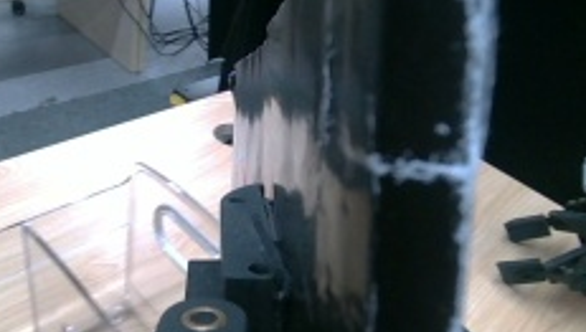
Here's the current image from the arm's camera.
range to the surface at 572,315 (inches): 21.5
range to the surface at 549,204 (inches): 27.5
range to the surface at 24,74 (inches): 69.6
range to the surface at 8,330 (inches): 14.5
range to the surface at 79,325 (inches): 15.6
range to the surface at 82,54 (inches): 77.3
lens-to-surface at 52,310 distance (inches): 14.6
